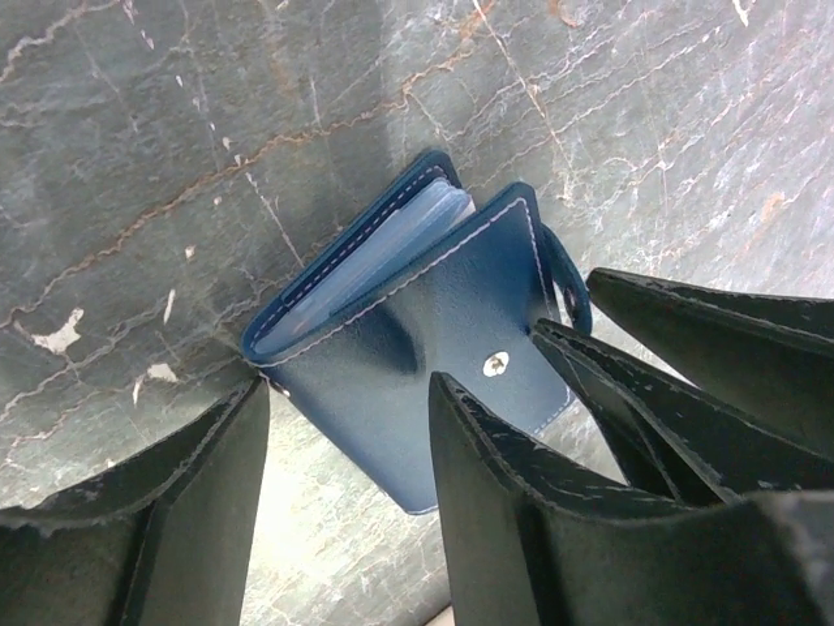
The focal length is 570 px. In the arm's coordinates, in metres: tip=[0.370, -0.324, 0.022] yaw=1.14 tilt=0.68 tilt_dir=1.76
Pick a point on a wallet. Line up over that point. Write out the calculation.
Wallet: at (441, 277)
Where the gripper would land: (344, 385)
Offset right in the image ≈ 0.022 m
Offset up in the image ≈ 0.029 m
Image right, in the arm's axes = (cos(yaw), sin(yaw)) = (cos(1.14), sin(1.14)) = (0.418, 0.909)
Image up, in the arm's axes = (-sin(yaw), cos(yaw)) = (-0.909, 0.418)
Move = offset right * image right + offset up * image up = 0.022 * (0.418, 0.909) + 0.029 * (-0.909, 0.418) = (-0.017, 0.032) m
Goal = tip + move = (0.370, -0.324) + (-0.017, 0.032) = (0.353, -0.292) m
Length of the move = sqrt((-0.017)^2 + 0.032^2) = 0.036 m
Already lined up (within 0.02 m)? 0.036 >= 0.02, so no
